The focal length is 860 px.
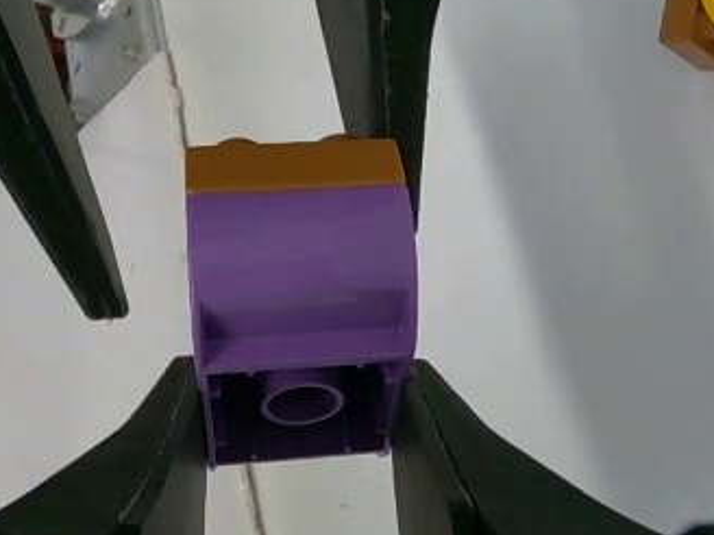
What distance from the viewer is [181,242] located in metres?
0.442

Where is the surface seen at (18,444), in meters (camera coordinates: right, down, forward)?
(-0.217, 0.114, 0.539)

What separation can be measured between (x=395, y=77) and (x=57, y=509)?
79 millimetres

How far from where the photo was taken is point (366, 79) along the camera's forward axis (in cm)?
13.1

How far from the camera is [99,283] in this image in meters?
0.136

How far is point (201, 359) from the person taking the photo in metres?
0.118

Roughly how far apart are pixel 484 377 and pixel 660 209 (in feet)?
0.280

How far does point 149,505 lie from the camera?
0.083m

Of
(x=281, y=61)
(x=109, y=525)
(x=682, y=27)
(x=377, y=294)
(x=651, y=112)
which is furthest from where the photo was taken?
(x=281, y=61)

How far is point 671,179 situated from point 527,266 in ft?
0.189

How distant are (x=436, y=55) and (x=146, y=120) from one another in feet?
0.658

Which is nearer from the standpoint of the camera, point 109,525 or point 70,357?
point 109,525

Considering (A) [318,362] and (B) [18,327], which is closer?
(A) [318,362]

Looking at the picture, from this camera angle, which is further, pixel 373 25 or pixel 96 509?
pixel 373 25

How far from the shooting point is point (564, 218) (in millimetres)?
297

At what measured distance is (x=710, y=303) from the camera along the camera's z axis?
0.261 metres

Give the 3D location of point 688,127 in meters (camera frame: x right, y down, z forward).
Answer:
(0.104, -0.044, 0.271)

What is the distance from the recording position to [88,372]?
49.1 cm

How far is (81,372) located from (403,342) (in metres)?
0.412

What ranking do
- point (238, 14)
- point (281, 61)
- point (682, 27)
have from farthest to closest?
point (238, 14), point (281, 61), point (682, 27)

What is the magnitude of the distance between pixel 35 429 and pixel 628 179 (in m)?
0.398

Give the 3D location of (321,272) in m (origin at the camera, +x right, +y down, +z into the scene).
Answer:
(-0.005, 0.001, 0.117)

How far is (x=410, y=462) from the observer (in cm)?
9.6
